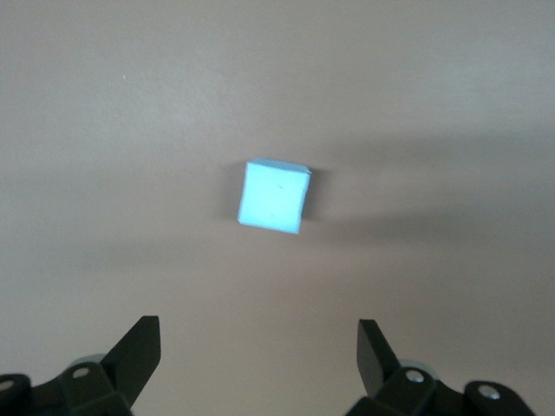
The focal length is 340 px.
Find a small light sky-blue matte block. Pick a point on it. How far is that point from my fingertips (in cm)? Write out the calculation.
Where the fingertips would meet: at (259, 338), depth ≈ 16.4 cm
Small light sky-blue matte block: at (276, 185), depth ≈ 32.3 cm
Forward = object depth - fingertip depth = 32.3 - 16.4 = 15.9 cm
Right of the fingertips ≈ 0.6 cm
Down from the fingertips ≈ -8.7 cm
Distance = √(forward² + right² + down²) = √(15.9² + 0.6² + (-8.7)²) = 18.1 cm
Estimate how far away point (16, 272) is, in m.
0.428
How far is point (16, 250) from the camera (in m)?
0.421
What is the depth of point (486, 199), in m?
0.371
